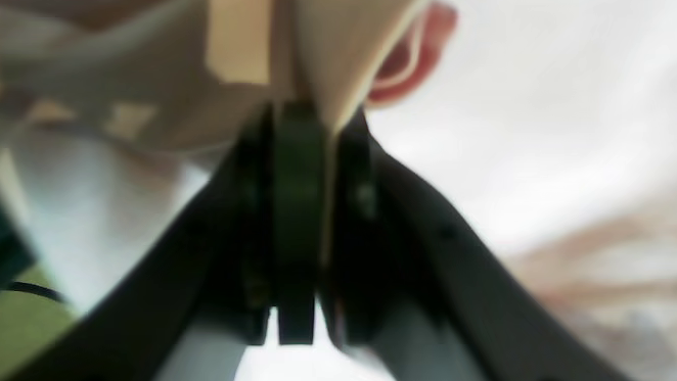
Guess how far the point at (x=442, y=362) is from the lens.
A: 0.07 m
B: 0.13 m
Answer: A
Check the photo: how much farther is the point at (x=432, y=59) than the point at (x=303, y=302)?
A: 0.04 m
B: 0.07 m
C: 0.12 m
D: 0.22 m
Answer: A
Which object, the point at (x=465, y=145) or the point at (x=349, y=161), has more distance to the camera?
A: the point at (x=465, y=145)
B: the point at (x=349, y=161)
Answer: A
